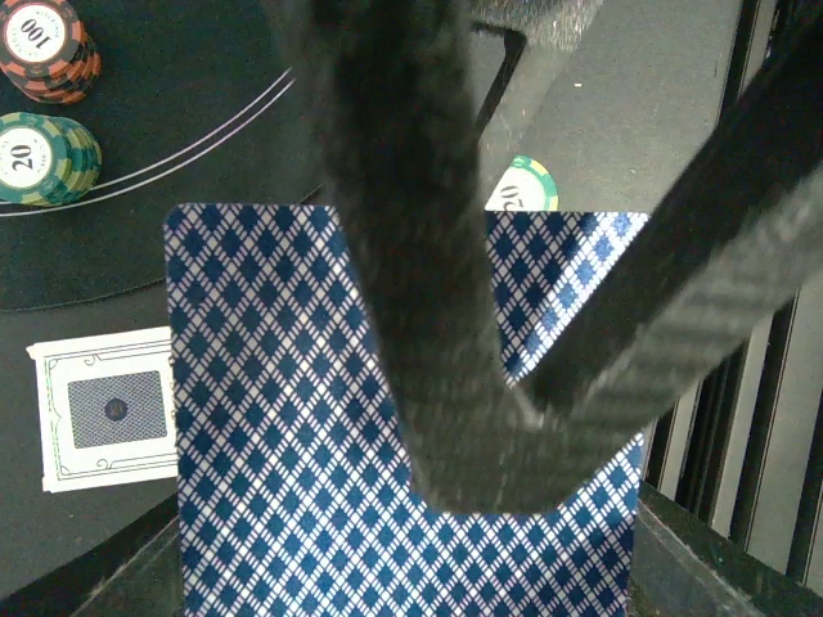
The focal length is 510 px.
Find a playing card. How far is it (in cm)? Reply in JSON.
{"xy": [104, 386], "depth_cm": 21.4}
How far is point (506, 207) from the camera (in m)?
0.222
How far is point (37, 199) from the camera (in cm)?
21.7
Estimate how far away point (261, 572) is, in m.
0.065
